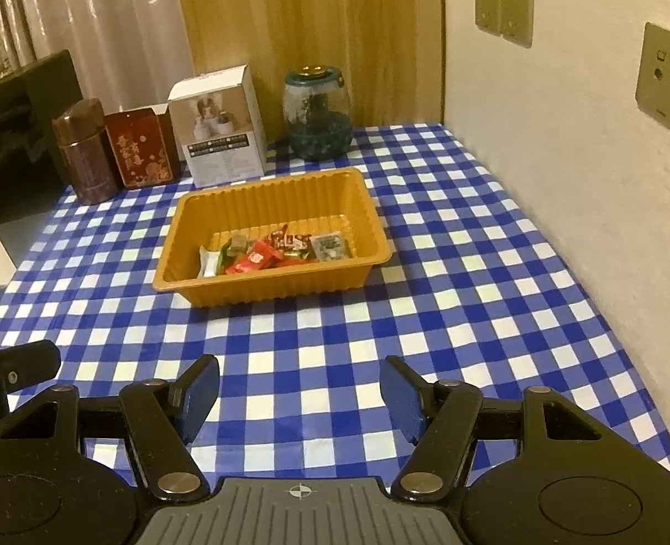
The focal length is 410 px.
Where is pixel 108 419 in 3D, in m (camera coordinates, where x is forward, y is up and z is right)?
(0.078, -0.033, -0.050)

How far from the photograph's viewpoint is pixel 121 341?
461mm

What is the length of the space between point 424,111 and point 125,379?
2.520 ft

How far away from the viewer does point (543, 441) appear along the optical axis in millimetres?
66

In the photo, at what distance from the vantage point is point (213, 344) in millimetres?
455

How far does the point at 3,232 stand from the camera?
908 millimetres

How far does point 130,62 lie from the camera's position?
137.3 cm

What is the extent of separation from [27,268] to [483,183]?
0.805 metres

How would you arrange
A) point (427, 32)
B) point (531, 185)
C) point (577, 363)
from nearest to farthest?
point (577, 363)
point (531, 185)
point (427, 32)

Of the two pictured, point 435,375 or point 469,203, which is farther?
point 469,203

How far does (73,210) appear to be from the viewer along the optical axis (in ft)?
2.321

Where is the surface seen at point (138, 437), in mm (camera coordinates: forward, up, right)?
(66, -31, -36)

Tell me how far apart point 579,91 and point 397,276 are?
13.02 inches

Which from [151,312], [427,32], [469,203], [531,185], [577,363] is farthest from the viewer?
[427,32]

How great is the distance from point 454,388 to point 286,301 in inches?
16.26

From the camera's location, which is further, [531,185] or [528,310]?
[531,185]

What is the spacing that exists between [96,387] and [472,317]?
17.38 inches

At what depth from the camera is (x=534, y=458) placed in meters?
0.061

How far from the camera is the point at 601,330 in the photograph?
41.2 centimetres

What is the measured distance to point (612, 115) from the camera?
353 millimetres

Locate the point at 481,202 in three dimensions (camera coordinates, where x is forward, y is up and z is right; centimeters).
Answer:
(62.0, 10.9, 23.3)

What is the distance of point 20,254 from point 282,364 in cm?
103.4

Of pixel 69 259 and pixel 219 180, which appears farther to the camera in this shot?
pixel 219 180
